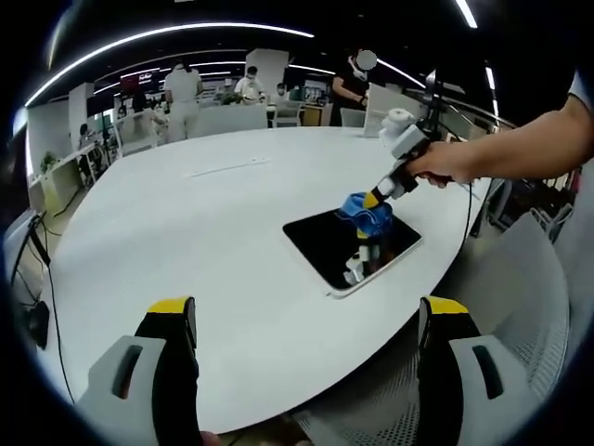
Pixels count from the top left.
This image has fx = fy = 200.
> Where in the image do you see a thin pale strip, and how far from the camera (in millimetres)?
x=221, y=169, 575 millimetres
> I need the actual distance from the big round white table seen at x=186, y=232 to the spot at x=198, y=347, not the on-screen one. (in millimetres)
about 223 millimetres
> From the camera, how far is the spot at x=424, y=163 in millimetres?
about 255 millimetres
> Is a blue cleaning cloth visible? (Y/N)
Y
> Please compare the spot at x=304, y=270 and the spot at x=314, y=321 and say which is nearer to the camera.
the spot at x=314, y=321
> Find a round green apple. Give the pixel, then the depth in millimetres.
round green apple not visible
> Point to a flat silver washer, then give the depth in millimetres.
flat silver washer not found
